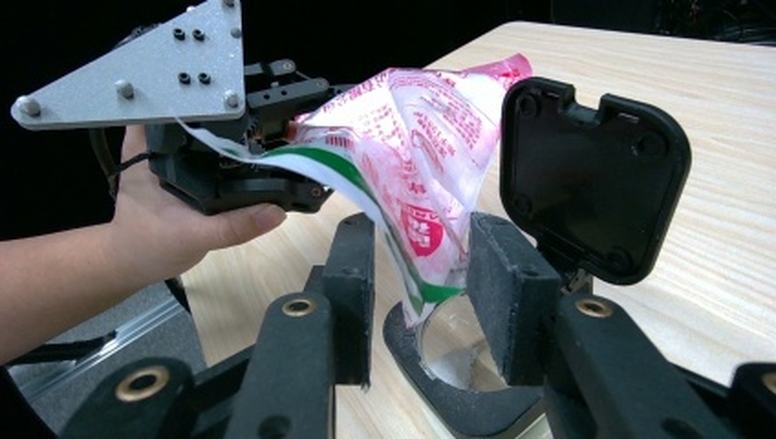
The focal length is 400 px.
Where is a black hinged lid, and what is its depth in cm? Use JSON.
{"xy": [597, 161], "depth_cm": 14.3}
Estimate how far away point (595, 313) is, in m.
0.07
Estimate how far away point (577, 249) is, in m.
0.17
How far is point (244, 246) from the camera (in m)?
0.40
